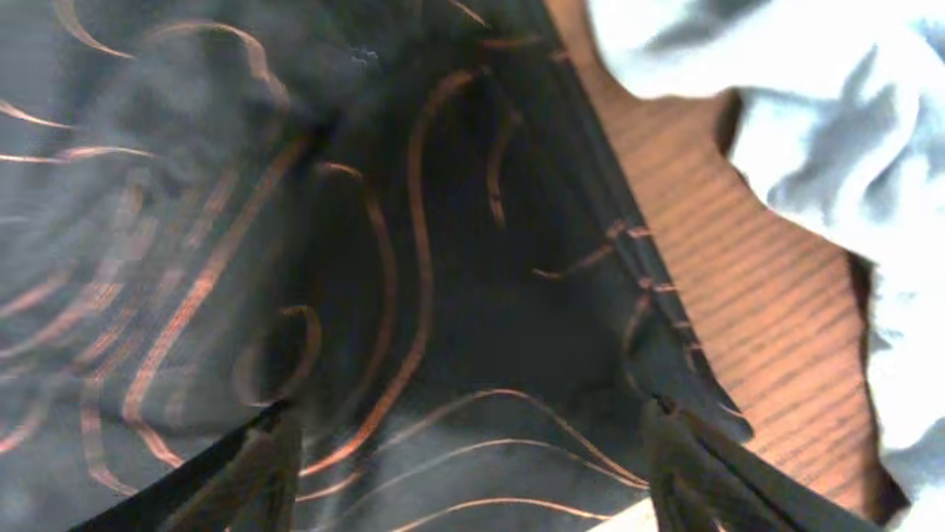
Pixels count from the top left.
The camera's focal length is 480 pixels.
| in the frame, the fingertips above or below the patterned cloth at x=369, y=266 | below |
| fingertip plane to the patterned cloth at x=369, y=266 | 3.7 centimeters |
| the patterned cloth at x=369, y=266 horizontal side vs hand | left |
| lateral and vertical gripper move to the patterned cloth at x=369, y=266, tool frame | 2.5 centimeters left; 2.0 centimeters up |
